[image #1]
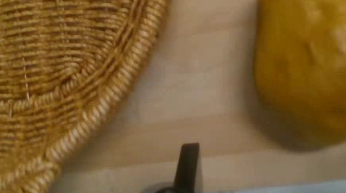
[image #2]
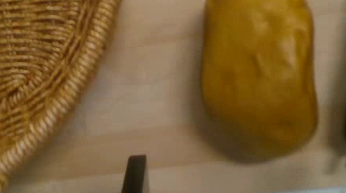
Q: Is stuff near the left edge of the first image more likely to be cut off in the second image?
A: yes
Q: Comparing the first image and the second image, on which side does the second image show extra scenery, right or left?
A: right
